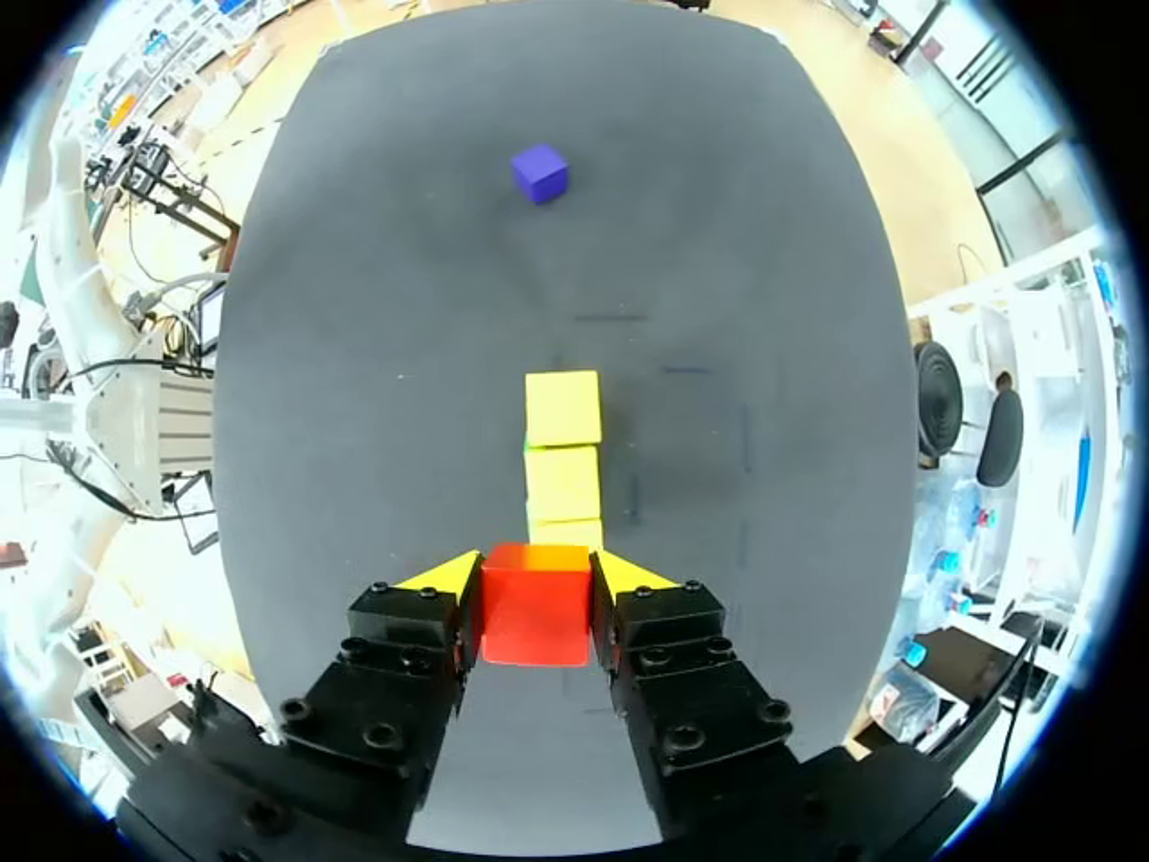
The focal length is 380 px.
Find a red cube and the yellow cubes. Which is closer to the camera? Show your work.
Red cube: pixel (535, 609), depth: about 9.2 cm
Yellow cubes: pixel (566, 440), depth: about 15.6 cm
Compare the depths: 9.2 < 15.6
Answer: red cube
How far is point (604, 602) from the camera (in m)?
0.082
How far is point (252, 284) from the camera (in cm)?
26.2
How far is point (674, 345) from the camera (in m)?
0.245
